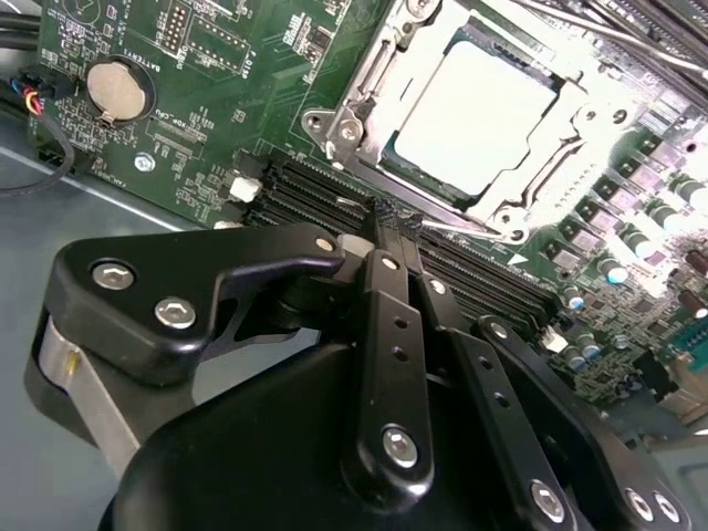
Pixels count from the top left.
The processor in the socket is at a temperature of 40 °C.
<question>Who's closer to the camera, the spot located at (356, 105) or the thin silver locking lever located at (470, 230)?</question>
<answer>the spot located at (356, 105)</answer>
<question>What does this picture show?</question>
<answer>A black robot gripper reaches over a green computer motherboard with a processor socket, long dark memory slots and a coin battery.</answer>
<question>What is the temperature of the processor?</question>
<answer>40 °C</answer>
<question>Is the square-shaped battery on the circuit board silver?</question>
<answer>The battery is silver, but it is round rather than square.</answer>
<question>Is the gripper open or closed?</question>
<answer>Closed or nearly closed</answer>
